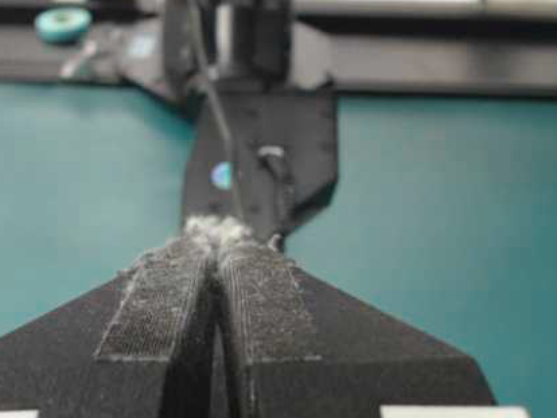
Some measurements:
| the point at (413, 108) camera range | 35 inches |
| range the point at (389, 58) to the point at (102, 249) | 18 inches |
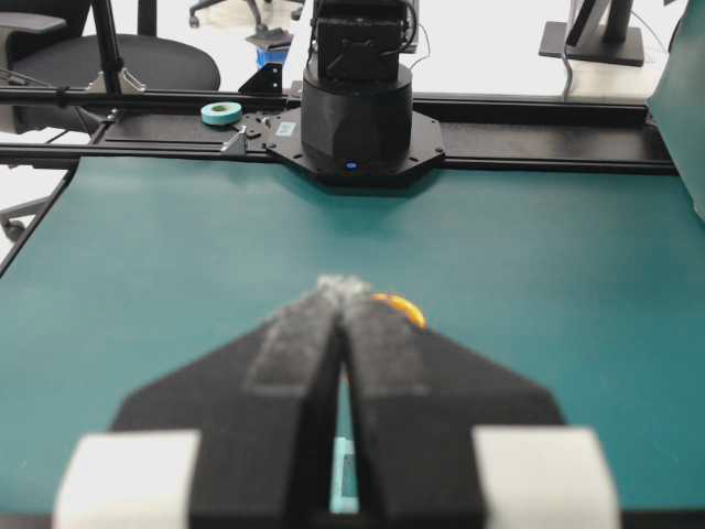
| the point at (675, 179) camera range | 35 inches |
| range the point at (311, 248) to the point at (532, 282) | 9 inches |
